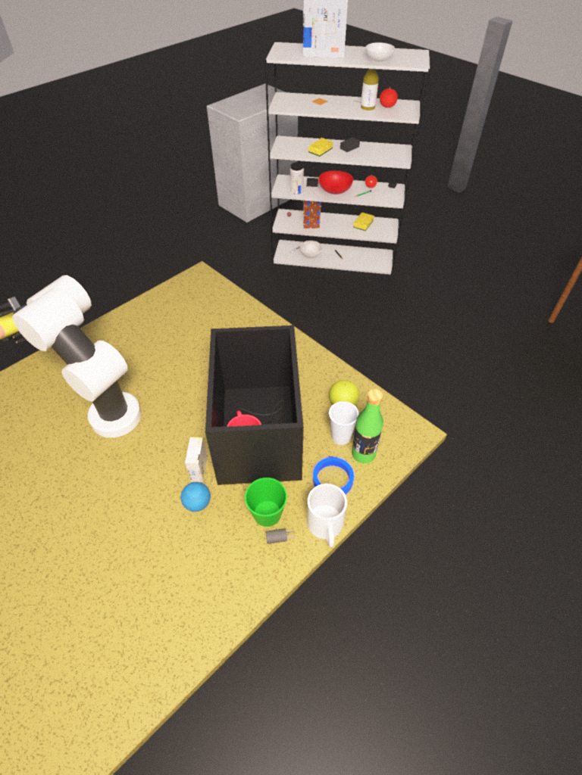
Q1. what's the real distance the bottle located at column 368, row 429 to the cup located at column 344, row 417
Report lengths in meters.
A1. 0.14 meters.

Q2. What's the depth of the cup located at column 344, row 417 in this frame? Report lengths in meters.
A2. 1.27 meters.

Q3. which is deeper the ball located at column 195, row 496 or the point at column 555, row 101
A3. The point at column 555, row 101.

Q4. Which is the more faraway one, the point at column 247, row 380 or the bottle located at column 368, row 429?
A4. The point at column 247, row 380.

Q5. How far is the point at column 244, row 355 from where the picture was taken? Report lengths in meters.
A5. 1.29 meters.

